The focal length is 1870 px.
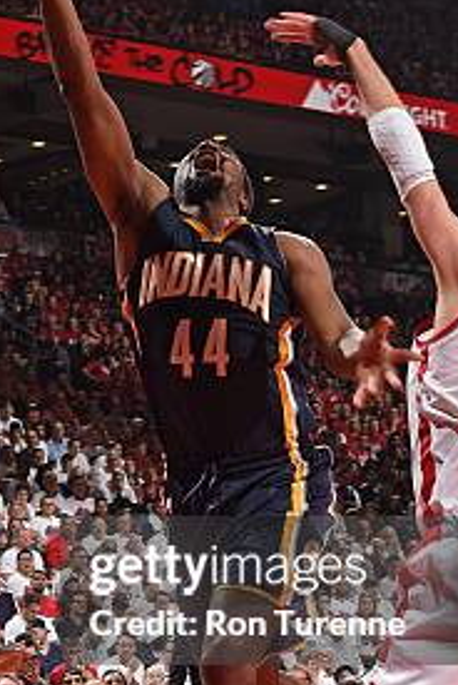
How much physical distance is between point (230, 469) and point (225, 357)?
32 cm

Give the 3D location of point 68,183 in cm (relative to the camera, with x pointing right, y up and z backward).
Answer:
(-226, 224, -2630)

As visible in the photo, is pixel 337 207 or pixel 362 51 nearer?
pixel 362 51

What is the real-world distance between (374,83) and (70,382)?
16.3 m

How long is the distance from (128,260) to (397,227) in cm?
2325

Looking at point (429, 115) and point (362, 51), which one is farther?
point (429, 115)

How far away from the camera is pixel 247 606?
5.15 m

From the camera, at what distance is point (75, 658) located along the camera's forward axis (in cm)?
1369

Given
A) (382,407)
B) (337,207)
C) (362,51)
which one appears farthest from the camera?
(337,207)

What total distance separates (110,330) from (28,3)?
4.25 metres

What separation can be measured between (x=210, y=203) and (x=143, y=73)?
57.5 ft

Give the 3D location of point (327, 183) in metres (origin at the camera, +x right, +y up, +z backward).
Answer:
(1.48, 2.40, -28.23)

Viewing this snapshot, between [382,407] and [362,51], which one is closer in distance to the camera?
[362,51]

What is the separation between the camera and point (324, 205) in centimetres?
2900

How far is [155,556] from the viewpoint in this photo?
15.9 metres

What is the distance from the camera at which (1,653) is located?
5.80 m

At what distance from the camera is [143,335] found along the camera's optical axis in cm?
535

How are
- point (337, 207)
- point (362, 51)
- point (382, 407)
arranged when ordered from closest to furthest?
point (362, 51) → point (382, 407) → point (337, 207)

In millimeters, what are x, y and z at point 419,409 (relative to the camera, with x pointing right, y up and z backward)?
(457, -161, -4515)

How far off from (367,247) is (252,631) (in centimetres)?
2258

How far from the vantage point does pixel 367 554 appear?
57.9 feet

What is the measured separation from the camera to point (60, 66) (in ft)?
16.8

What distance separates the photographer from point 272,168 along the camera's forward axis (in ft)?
90.2
